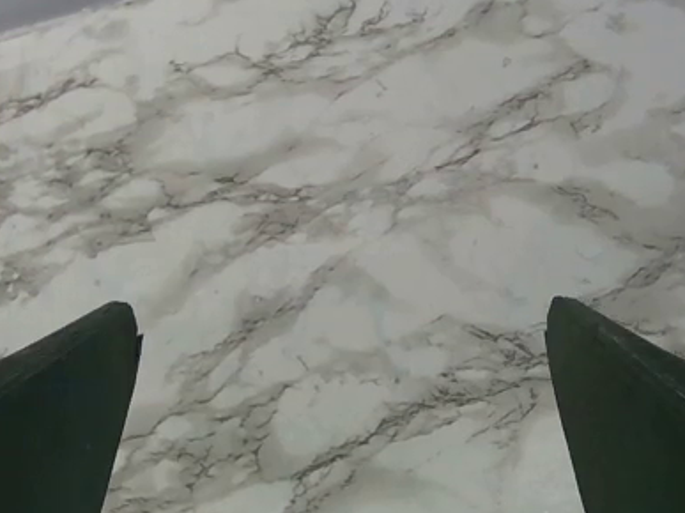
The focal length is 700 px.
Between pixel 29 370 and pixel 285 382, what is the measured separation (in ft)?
1.012

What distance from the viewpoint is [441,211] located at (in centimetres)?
43.1

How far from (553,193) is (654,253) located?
0.068 meters

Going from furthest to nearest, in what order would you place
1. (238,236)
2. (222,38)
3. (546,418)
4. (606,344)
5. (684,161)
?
(222,38), (238,236), (684,161), (546,418), (606,344)

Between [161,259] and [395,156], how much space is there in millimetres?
168

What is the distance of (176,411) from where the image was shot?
418mm

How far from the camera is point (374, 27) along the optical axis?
1.646ft

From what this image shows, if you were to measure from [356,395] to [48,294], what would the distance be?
224mm

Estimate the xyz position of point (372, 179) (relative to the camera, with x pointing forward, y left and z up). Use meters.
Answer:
(0.451, -0.020, 0.050)

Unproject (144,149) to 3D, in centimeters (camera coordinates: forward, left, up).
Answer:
(50.4, 14.3, 7.8)

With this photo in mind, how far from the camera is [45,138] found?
0.530 meters

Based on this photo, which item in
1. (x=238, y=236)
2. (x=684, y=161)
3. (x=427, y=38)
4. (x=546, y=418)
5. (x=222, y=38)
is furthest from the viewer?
(x=222, y=38)

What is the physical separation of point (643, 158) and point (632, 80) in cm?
5.9

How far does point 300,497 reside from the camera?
382 mm

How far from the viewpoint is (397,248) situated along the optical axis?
1.402ft

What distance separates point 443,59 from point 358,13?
0.265 ft

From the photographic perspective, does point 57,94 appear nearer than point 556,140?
No

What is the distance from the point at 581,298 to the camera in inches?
15.31

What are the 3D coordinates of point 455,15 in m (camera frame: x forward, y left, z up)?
(0.490, -0.082, 0.174)

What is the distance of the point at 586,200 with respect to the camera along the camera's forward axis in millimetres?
411

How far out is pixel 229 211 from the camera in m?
0.466

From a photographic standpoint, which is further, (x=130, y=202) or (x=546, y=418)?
(x=130, y=202)

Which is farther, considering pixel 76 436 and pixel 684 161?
pixel 684 161
